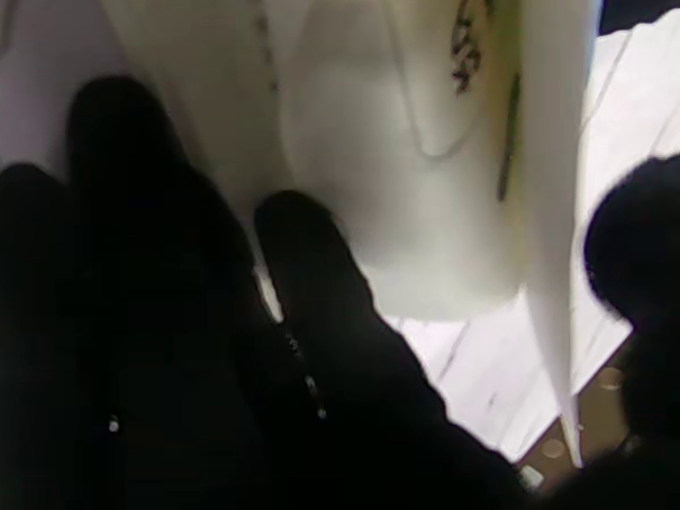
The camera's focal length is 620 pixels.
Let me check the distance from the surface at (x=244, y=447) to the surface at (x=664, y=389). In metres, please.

0.048 metres.

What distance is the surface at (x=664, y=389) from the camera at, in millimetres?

68 millimetres.

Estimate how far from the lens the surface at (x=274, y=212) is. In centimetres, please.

11.3 centimetres.

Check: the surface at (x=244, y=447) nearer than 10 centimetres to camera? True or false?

True.

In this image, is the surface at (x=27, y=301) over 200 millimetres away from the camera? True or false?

False.

